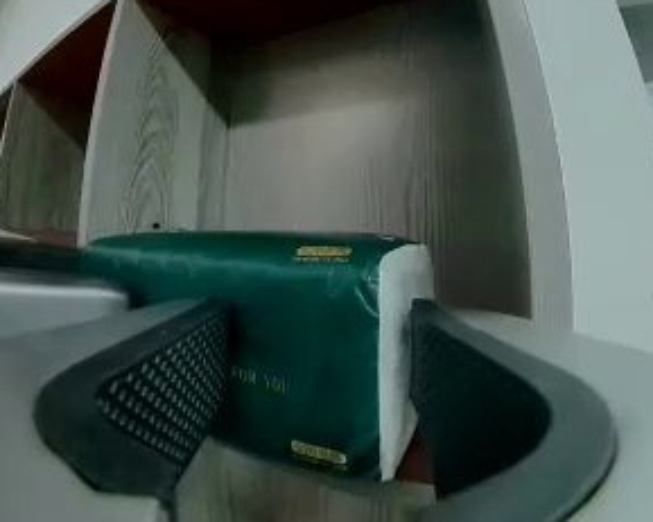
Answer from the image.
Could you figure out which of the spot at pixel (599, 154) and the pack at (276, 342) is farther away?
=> The spot at pixel (599, 154), it's more distant.
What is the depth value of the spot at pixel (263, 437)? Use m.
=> I'd estimate 0.114 meters.
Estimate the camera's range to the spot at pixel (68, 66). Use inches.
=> 11.8 inches from the camera.
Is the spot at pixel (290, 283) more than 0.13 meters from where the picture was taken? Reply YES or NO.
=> NO
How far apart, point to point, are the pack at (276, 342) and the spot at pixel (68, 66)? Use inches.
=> Somewhere around 16.8 inches.
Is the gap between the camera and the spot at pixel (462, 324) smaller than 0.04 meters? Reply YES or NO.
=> NO
